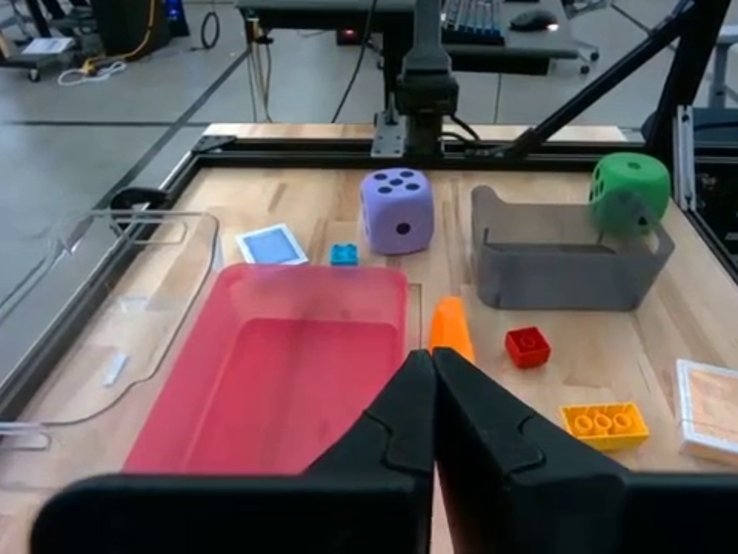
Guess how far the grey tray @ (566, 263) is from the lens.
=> Approximately 48.9 cm
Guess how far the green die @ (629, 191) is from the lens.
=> Approximately 58.7 cm
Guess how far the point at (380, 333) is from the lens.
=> Approximately 51.4 cm
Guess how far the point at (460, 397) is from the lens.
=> Approximately 8.0 cm
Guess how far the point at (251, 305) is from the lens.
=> Approximately 52.8 cm
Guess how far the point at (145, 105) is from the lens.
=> Approximately 338.3 cm
